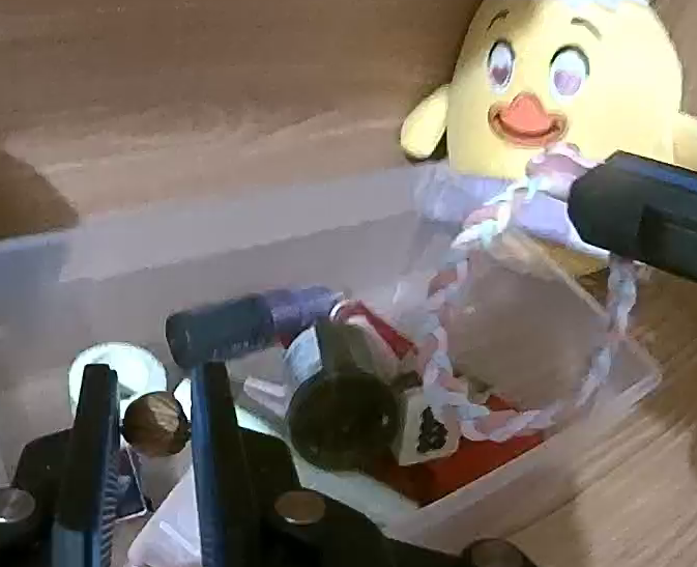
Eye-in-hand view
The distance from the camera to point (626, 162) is 0.148 metres.
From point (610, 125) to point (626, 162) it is 0.189 metres.
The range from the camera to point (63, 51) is 0.278 metres.
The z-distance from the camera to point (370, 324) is 0.299 metres.
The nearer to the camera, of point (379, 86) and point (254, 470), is point (254, 470).
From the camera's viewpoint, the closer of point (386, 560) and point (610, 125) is point (386, 560).
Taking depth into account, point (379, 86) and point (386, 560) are 0.364 metres apart.
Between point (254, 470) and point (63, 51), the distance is 0.265 metres.
